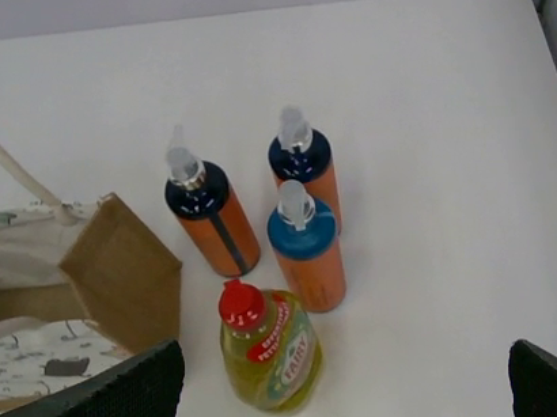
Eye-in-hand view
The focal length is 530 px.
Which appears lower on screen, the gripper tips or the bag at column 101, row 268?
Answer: the gripper tips
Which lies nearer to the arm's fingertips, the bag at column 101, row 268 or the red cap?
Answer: red cap
